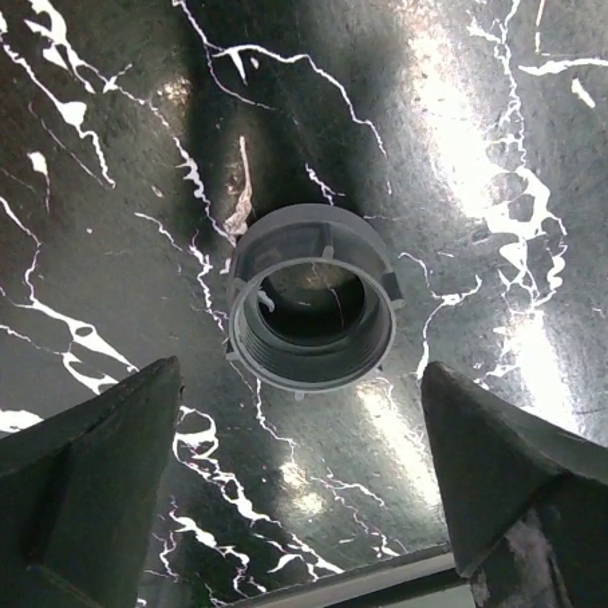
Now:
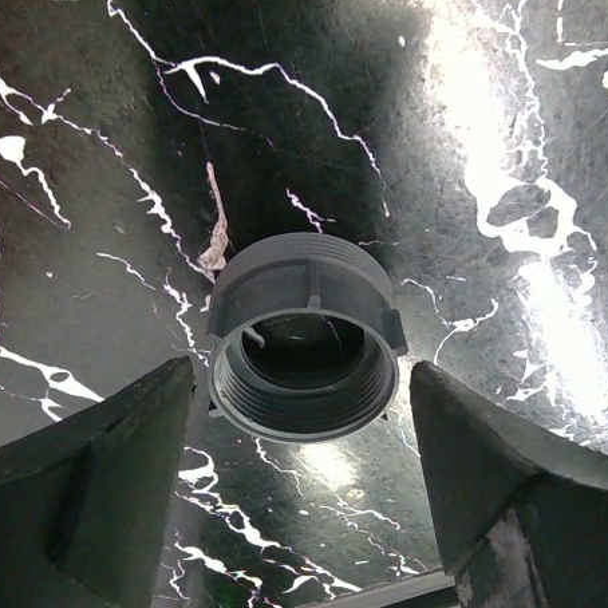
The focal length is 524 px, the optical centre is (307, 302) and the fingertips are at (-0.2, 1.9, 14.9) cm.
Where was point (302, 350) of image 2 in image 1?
[307, 316]
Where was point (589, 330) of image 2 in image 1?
[560, 310]
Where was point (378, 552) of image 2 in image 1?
[361, 530]
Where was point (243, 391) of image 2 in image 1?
[255, 342]
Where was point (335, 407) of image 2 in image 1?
[335, 363]
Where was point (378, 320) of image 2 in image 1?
[379, 276]
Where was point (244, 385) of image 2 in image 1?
[256, 338]
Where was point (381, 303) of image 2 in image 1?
[381, 265]
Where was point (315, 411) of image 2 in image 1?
[317, 365]
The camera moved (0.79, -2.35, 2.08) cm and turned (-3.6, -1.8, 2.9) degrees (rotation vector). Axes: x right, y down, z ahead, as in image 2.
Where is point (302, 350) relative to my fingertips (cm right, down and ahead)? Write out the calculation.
In image 1: (307, 316)
Lens distortion: small
With the camera's turn undone = (307, 316) rotated by (3.6, 1.8, -2.9) degrees = (323, 283)
Disparity in y = 283 − 350 = -67 px
Pixels from centre = 283 − 302 = -19 px
Depth = (focal length × move down − pixels from centre × move ahead) / disparity = (524 × (-2.35) − (-19) × 2.08) / (-67) = (-1231.4 − (-39.52)) / (-67) = -1191.88 / (-67) = 17.8 cm
Right of the camera = (x − centre x) × depth / focal length = (302 − 307) × 17.8 / 524 = -0.2 cm
Down from the camera = (y − centre y) × depth / focal length = (350 − 302) × 17.8 / 524 = 1.6 cm
From the fingertips = (right, down, depth) − fingertips = (-0.2, 1.6, 17.8) − (-0.2, 1.9, 14.9) = (0.0, -0.3, 2.9) cm
Would closing now pinch that exact spot? no
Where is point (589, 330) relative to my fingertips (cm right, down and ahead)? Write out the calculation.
In image 1: (560, 310)
Lens distortion: small
With the camera's turn undone = (560, 310) rotated by (3.6, 1.8, -2.9) degrees = (580, 263)
Disparity in y = 263 − 330 = -67 px
Pixels from centre = 263 − 302 = -39 px
Depth = (focal length × move down − pixels from centre × move ahead) / disparity = (524 × (-2.35) − (-39) × 2.08) / (-67) = (-1231.4 − (-81.12)) / (-67) = -1150.28 / (-67) = 17.2 cm
Right of the camera = (x − centre x) × depth / focal length = (589 − 307) × 17.2 / 524 = 9.3 cm
Down from the camera = (y − centre y) × depth / focal length = (330 − 302) × 17.2 / 524 = 0.9 cm
From the fingertips = (right, down, depth) − fingertips = (9.3, 0.9, 17.2) − (-0.2, 1.9, 14.9) = (9.5, -1.0, 2.3) cm
Would closing now pinch that exact spot? no
